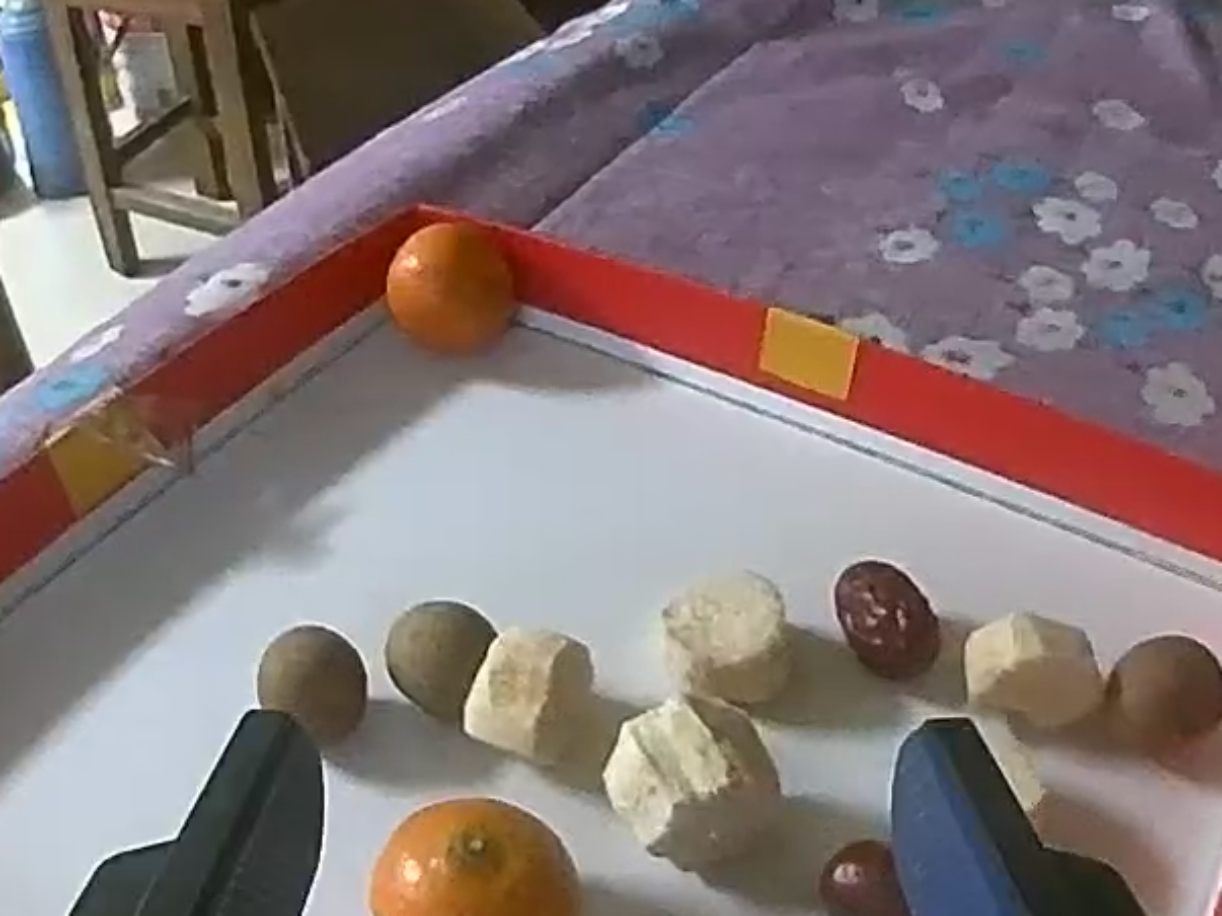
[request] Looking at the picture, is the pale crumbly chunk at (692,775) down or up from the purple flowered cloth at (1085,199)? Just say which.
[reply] down
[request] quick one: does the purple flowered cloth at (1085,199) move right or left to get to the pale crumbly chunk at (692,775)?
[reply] left
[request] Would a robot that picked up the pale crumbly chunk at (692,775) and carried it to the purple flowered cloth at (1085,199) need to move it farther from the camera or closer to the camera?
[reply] farther
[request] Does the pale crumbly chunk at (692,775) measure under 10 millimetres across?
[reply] no
